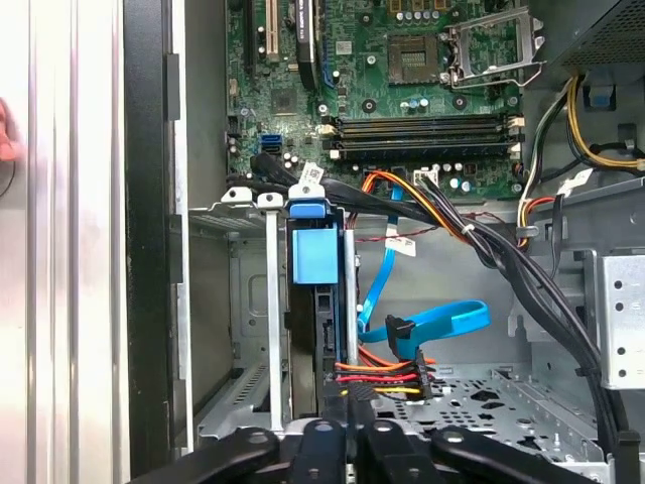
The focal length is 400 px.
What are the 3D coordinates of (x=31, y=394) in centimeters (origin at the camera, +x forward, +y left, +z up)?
(36.0, 26.2, -13.5)

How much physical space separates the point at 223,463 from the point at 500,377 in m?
0.283

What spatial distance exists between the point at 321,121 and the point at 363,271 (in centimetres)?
12.9

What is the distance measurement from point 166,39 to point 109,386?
30.5 cm

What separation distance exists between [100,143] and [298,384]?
303 millimetres

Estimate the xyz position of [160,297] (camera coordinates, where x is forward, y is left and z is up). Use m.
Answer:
(0.178, 0.071, -0.023)

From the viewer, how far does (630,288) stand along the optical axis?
18.0 cm

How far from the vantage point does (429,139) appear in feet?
1.068

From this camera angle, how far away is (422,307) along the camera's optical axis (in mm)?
345

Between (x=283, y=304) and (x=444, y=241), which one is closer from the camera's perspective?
(x=283, y=304)

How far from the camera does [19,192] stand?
1.204 ft

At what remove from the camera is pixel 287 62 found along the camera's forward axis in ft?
1.108

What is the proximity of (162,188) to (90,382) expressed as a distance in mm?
270

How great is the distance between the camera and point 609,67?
30.2cm

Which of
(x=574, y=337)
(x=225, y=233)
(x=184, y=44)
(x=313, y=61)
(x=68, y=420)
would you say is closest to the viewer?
(x=184, y=44)

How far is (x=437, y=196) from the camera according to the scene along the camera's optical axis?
0.282 m

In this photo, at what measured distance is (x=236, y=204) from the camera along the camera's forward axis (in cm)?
19.9

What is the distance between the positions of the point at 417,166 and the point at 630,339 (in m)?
0.190

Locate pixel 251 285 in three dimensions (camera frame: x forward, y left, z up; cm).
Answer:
(34.8, 6.0, -3.4)

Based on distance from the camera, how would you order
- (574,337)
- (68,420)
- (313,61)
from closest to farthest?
(574,337) → (313,61) → (68,420)

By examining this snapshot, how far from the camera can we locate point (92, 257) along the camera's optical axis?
0.362m

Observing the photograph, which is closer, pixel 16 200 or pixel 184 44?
pixel 184 44

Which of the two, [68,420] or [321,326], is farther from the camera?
[68,420]
